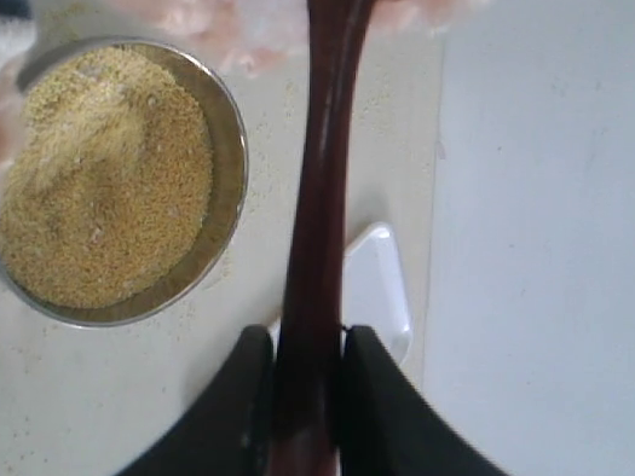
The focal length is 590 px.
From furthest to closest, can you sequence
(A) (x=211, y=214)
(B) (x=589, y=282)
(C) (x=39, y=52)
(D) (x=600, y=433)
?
(D) (x=600, y=433) > (B) (x=589, y=282) > (A) (x=211, y=214) > (C) (x=39, y=52)

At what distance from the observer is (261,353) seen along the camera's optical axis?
10.3 centimetres

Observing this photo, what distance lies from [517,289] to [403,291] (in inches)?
4.46

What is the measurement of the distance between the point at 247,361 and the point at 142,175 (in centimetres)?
23.6

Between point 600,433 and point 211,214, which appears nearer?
point 211,214

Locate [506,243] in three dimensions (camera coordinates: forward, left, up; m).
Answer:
(0.600, -0.188, -0.005)

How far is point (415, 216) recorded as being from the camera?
2.041 feet

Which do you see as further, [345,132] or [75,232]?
[75,232]

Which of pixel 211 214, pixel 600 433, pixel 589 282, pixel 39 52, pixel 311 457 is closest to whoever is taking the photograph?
pixel 311 457

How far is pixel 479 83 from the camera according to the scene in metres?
0.56

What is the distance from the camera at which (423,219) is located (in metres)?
0.64

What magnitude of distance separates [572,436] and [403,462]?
624 mm

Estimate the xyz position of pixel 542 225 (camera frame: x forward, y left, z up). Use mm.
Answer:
(565, -211, 12)

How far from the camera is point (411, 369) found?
71.0 centimetres

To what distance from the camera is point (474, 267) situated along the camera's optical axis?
63.7 cm

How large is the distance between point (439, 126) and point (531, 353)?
0.823ft

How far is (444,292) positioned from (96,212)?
0.46 meters

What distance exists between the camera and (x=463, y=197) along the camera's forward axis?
0.62m

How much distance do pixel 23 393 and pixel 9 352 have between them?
0.03 m

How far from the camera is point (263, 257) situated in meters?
0.46

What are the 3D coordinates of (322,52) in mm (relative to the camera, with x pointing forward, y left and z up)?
(111, -1, 35)

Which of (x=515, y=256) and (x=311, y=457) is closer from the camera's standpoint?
(x=311, y=457)

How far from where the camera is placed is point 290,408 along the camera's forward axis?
0.10 meters
